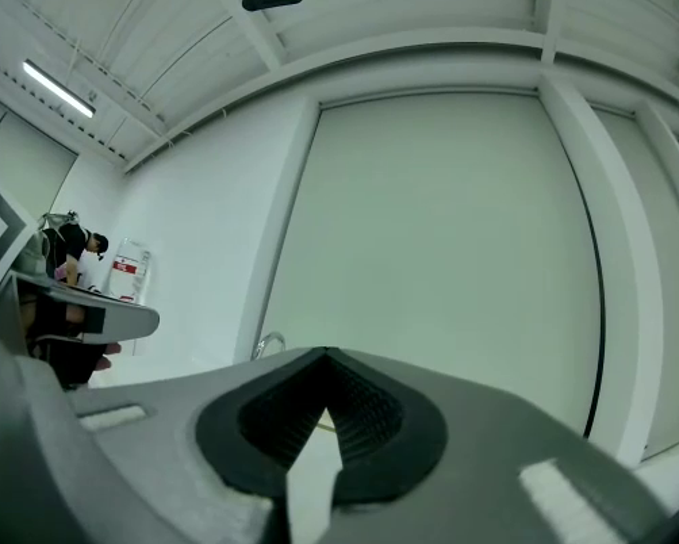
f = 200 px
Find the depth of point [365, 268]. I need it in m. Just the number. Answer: 0.838
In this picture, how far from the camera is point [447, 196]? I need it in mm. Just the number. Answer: 798
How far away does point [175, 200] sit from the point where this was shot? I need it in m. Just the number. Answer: 1.276
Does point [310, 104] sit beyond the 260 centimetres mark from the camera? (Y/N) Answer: N.
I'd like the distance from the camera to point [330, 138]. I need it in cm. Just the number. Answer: 108.6
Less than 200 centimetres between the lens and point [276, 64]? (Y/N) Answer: Y.
